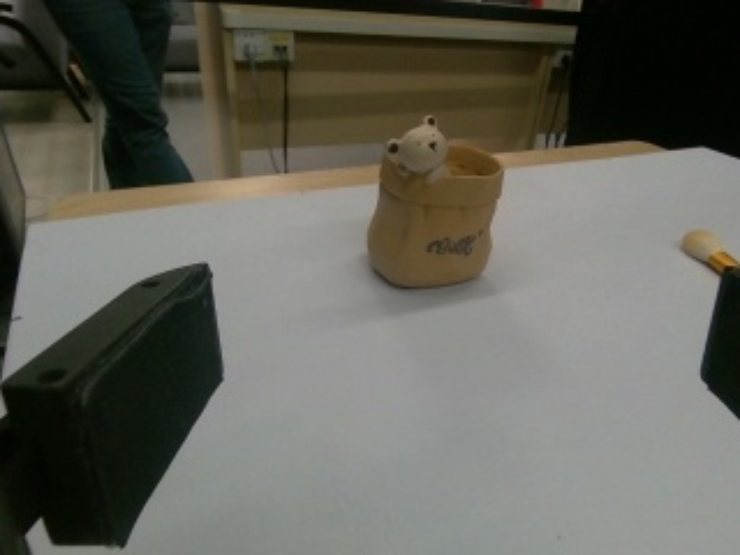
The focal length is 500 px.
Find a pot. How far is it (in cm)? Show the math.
Location: (435, 216)
Edge pixels: (420, 288), (448, 143)
Size in the image = √((448 - 420)² + (288 - 143)²) = 148 px
Real size ≈ 9.2 cm
Distance from the camera = focal length × real size / size in the image = 500 × 9.2 / 148 = 31.1 cm
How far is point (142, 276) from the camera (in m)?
0.315
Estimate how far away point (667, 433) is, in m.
0.240
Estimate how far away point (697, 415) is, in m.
0.252
